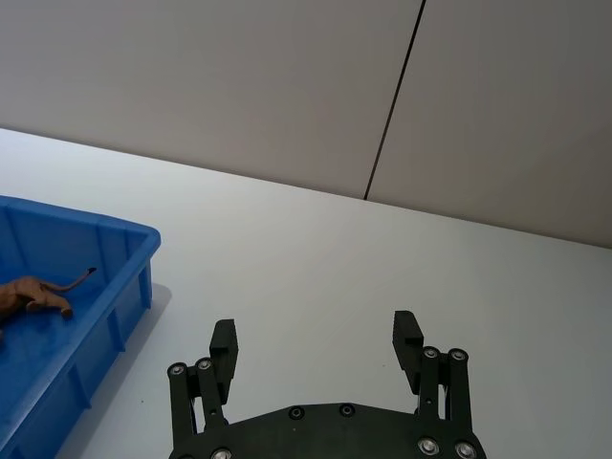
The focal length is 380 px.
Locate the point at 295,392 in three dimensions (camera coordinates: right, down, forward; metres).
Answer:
(-0.007, 0.128, 0.296)

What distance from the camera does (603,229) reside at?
21.62 inches

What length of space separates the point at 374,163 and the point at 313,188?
3.84 inches

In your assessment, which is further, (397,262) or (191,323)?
(397,262)

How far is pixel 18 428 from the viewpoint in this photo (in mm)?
176

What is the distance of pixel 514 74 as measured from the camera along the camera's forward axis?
0.447m

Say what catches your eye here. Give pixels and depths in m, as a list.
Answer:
- box [86, 223]: 0.305 m

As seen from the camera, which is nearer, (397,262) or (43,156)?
(397,262)

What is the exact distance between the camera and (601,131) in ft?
1.547

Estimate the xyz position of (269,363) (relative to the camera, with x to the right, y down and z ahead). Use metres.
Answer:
(-0.029, 0.112, 0.313)

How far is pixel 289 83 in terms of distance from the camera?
0.485 metres

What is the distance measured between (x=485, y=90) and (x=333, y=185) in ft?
0.759

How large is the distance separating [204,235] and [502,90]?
40.1 centimetres

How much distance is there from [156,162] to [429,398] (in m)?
0.513

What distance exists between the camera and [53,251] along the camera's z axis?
324 millimetres

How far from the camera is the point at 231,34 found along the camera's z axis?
459mm

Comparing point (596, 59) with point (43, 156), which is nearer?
point (596, 59)

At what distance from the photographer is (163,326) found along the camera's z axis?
32.4cm
